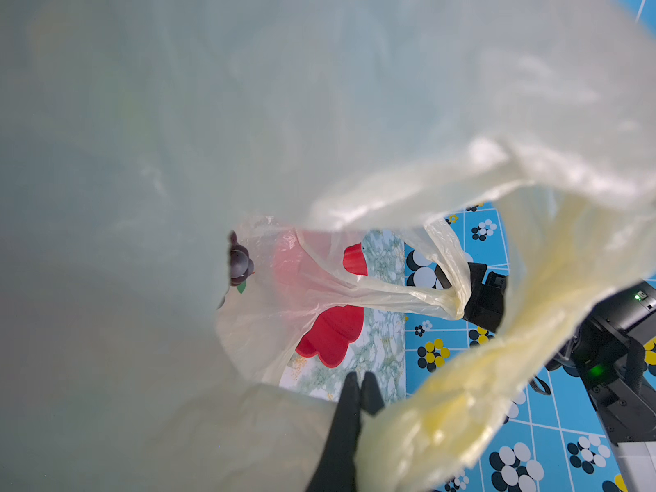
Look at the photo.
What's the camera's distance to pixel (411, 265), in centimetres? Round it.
95 centimeters
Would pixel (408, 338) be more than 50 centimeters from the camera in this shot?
Yes
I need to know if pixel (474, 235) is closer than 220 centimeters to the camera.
Yes
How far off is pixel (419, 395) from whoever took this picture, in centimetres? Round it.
7 centimeters
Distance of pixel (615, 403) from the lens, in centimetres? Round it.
27 centimeters
